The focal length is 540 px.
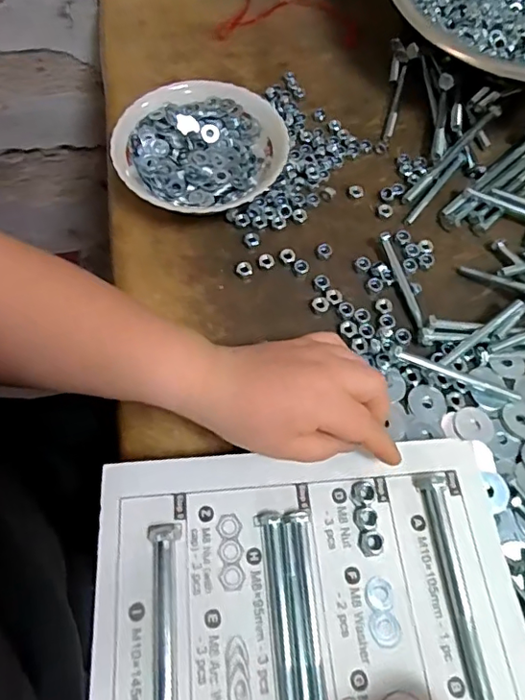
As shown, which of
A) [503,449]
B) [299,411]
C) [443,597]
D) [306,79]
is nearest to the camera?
[299,411]

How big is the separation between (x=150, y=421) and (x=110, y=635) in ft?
0.414

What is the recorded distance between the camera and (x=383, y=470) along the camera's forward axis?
14.38 inches

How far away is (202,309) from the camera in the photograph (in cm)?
43.3

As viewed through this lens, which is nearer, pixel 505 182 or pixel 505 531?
pixel 505 531

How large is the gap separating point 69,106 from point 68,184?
0.185 metres

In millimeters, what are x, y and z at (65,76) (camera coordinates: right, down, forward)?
(-282, -391, 707)

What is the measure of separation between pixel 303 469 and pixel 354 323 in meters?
0.127

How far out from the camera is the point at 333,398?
315mm

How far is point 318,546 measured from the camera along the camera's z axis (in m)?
0.347

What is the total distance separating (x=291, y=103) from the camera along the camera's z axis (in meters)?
0.522

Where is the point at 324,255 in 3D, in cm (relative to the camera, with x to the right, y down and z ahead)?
(5.3, -8.3, 45.8)

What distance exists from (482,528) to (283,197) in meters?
0.292

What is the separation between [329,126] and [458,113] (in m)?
0.127

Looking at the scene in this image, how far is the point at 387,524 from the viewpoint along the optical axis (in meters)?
0.354

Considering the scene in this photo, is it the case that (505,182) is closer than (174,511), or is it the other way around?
(174,511)

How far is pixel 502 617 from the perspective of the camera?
1.129 ft

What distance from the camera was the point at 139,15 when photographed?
565mm

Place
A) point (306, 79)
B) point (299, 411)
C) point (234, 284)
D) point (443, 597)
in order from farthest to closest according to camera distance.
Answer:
1. point (306, 79)
2. point (234, 284)
3. point (443, 597)
4. point (299, 411)

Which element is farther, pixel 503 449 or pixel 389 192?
pixel 389 192

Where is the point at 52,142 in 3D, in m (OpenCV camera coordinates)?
(-0.335, -0.330, 0.803)

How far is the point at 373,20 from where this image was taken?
1.871ft

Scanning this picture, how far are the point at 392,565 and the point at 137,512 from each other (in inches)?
6.05
